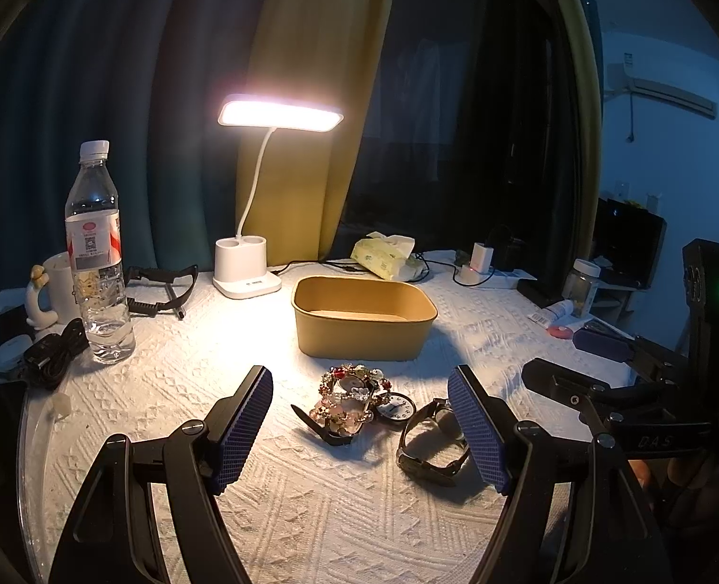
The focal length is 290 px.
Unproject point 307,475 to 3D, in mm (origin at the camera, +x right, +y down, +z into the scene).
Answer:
(-37, 129, 175)

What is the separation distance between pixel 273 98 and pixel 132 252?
0.358 metres

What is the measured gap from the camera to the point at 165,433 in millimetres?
173

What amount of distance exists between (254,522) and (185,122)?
0.516 metres

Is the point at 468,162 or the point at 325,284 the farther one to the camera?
the point at 468,162

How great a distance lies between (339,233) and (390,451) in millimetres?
580

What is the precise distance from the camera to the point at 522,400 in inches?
10.55

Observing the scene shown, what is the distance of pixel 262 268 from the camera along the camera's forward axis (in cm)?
47.5

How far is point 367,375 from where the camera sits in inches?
9.60

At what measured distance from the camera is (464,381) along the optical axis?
10.1 centimetres

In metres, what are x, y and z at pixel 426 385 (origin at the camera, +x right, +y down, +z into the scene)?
(0.069, 0.097, 0.287)

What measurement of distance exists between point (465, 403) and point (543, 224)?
116.8 cm

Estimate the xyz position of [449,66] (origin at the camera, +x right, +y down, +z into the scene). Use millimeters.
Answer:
(401, -1005, 970)

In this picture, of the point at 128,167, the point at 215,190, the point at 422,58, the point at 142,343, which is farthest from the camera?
the point at 422,58

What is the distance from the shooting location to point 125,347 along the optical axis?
234mm

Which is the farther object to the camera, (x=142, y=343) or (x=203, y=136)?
(x=203, y=136)

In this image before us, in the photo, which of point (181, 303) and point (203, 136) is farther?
point (203, 136)

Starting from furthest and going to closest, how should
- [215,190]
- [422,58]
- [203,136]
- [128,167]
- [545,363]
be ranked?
1. [422,58]
2. [215,190]
3. [203,136]
4. [128,167]
5. [545,363]

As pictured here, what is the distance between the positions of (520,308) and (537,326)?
0.229 feet

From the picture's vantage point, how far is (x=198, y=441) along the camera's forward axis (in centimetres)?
6.6

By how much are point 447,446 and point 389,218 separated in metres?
0.654

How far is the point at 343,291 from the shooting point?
39.6cm

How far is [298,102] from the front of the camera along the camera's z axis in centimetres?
27.5
